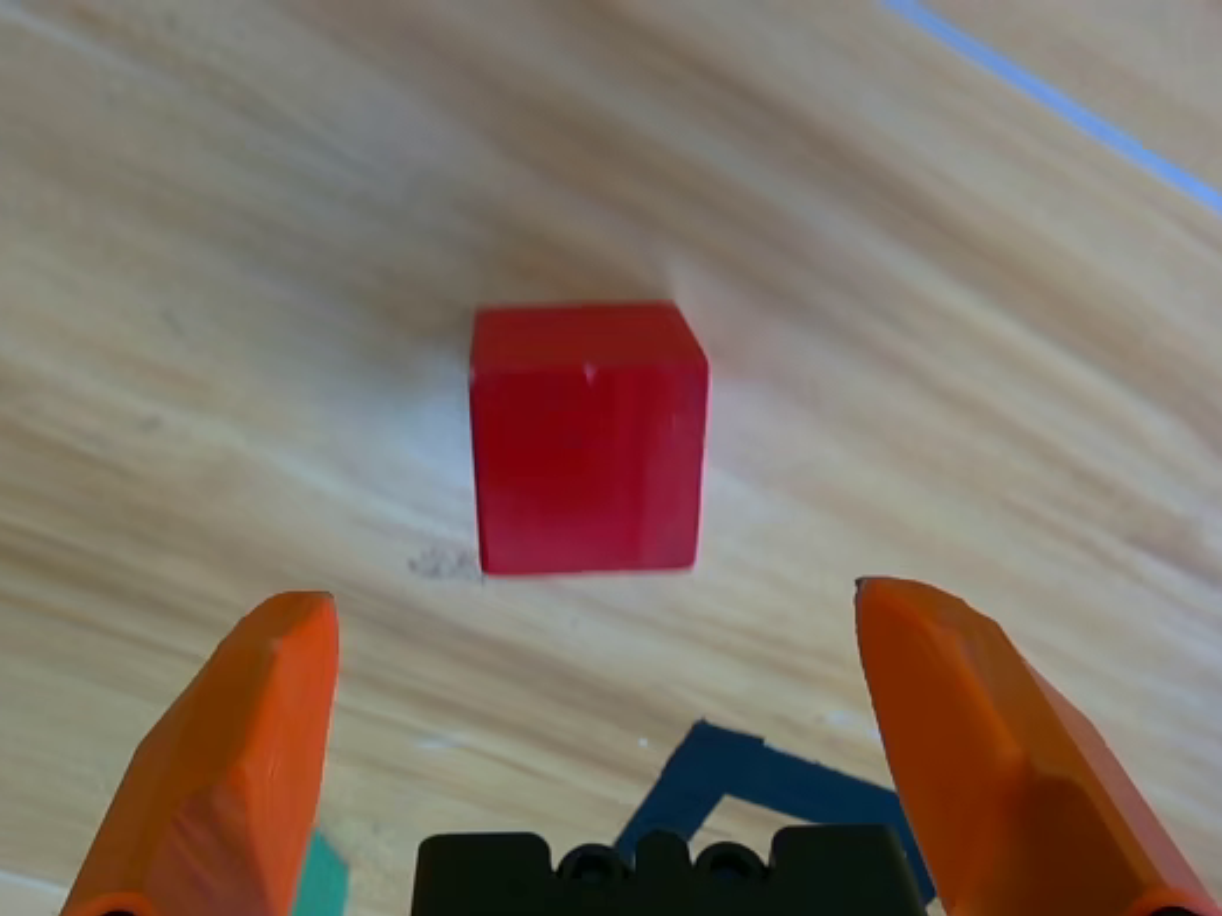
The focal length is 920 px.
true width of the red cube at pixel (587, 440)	0.039 m.
